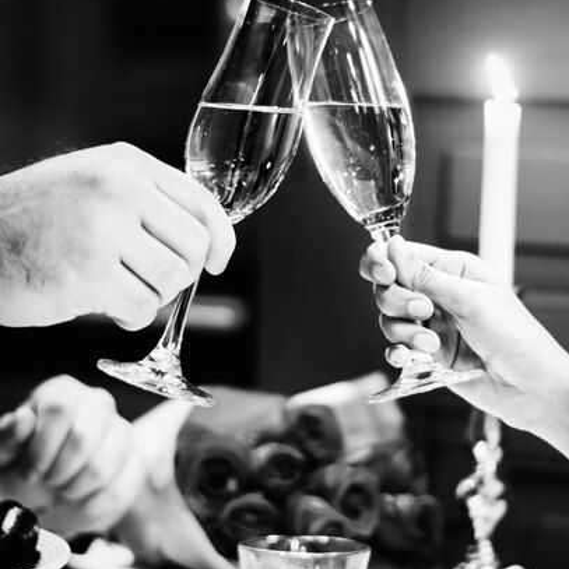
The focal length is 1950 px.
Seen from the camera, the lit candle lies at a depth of 127 centimetres.
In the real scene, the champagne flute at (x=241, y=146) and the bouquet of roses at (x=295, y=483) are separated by 27 centimetres, point to point.
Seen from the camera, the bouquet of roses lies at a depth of 130 centimetres.
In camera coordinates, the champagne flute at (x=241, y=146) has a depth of 114 centimetres.
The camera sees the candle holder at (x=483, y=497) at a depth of 127 centimetres.
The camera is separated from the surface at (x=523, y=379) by 127 centimetres.
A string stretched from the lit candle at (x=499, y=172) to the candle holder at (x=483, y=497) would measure 21 centimetres.
